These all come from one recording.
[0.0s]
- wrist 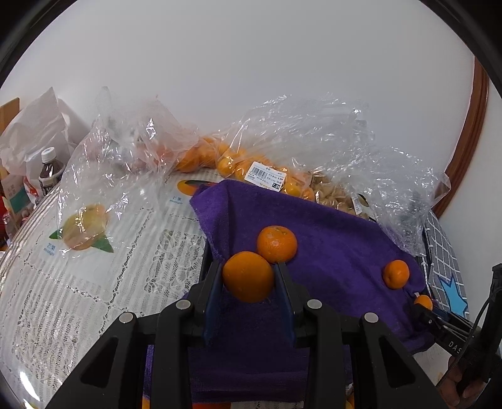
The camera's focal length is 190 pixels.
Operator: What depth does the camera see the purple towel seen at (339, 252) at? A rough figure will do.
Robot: roughly 241mm
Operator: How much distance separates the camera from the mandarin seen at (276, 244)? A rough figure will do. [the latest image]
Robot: roughly 181mm
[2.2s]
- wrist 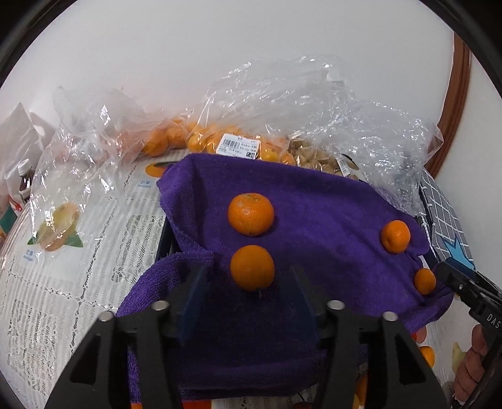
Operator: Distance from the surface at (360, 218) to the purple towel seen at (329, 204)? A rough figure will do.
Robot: roughly 51mm
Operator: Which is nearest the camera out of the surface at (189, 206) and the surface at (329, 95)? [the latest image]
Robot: the surface at (189, 206)
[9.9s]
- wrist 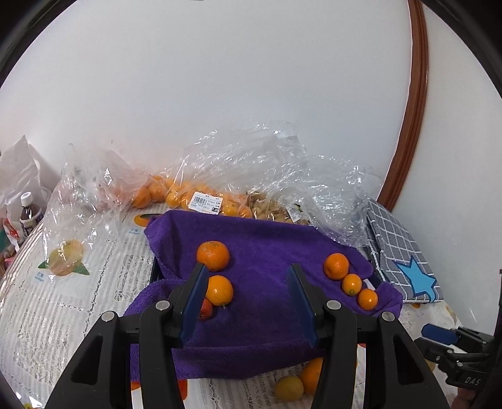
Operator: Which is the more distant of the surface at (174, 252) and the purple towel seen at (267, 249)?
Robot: the purple towel seen at (267, 249)
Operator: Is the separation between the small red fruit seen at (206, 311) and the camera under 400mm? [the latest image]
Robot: yep
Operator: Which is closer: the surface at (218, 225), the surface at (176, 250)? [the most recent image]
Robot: the surface at (176, 250)
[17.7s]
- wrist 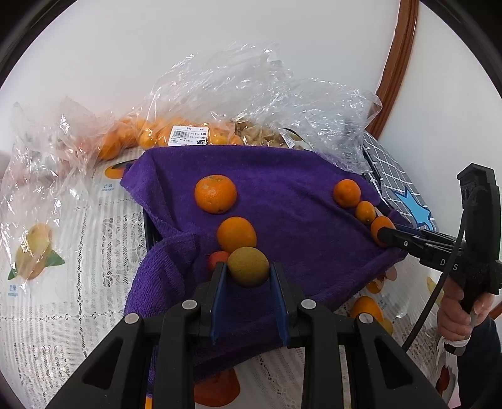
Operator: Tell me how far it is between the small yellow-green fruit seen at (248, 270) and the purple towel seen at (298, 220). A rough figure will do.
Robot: roughly 122mm
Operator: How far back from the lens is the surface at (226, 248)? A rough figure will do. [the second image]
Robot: roughly 161mm
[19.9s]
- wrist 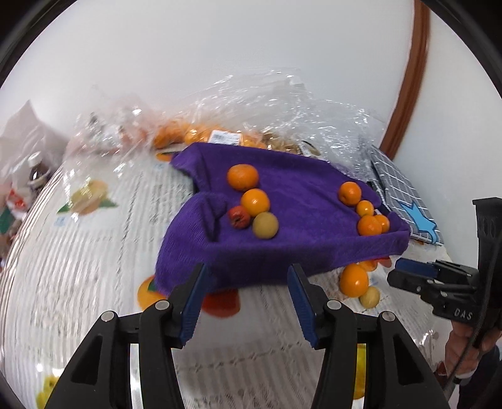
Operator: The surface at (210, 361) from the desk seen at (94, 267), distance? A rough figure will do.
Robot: roughly 125mm
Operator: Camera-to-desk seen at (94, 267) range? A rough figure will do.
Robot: roughly 127mm
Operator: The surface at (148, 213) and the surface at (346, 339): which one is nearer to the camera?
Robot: the surface at (346, 339)
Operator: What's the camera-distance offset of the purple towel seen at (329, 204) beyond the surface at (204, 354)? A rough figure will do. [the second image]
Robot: roughly 143mm
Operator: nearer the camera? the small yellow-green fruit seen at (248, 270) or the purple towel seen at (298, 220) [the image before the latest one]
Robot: the small yellow-green fruit
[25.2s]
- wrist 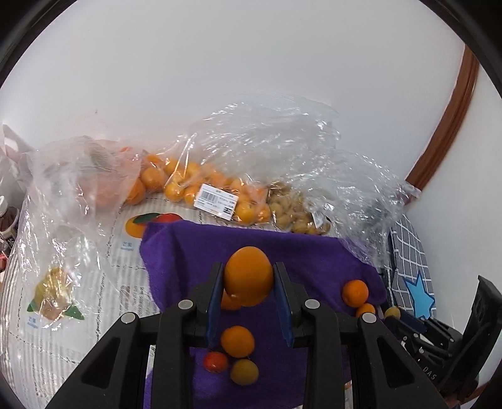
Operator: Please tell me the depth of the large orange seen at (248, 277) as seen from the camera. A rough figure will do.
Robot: roughly 105mm
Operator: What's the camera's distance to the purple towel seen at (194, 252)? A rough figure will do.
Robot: roughly 215mm
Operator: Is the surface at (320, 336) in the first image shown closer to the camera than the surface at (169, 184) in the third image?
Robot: yep
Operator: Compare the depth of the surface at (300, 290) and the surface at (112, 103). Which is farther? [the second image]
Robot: the surface at (112, 103)
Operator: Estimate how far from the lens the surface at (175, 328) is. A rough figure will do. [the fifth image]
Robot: roughly 65mm
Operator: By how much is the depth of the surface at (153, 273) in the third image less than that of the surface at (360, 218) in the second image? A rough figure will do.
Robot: 63mm
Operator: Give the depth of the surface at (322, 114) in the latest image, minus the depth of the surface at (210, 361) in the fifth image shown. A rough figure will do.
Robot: 105mm
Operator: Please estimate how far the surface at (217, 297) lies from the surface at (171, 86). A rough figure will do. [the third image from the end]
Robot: roughly 314mm
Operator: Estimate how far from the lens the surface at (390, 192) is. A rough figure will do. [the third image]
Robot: roughly 574mm
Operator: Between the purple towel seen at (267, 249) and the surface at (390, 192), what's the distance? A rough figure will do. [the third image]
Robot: roughly 588mm
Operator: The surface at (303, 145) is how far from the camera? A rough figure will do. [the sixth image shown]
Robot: roughly 307mm
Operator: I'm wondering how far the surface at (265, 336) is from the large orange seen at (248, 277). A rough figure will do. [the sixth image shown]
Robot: roughly 126mm
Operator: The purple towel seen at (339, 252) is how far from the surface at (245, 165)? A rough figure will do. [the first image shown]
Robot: roughly 191mm
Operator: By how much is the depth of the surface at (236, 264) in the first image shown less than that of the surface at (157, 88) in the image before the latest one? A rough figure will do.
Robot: 213mm
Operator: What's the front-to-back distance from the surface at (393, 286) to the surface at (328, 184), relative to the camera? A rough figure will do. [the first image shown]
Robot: roughly 116mm
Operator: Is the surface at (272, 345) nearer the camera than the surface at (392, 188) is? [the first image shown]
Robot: yep
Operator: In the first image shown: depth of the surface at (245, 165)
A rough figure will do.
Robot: roughly 298mm
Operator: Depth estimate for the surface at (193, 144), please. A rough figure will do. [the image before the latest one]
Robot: roughly 264mm
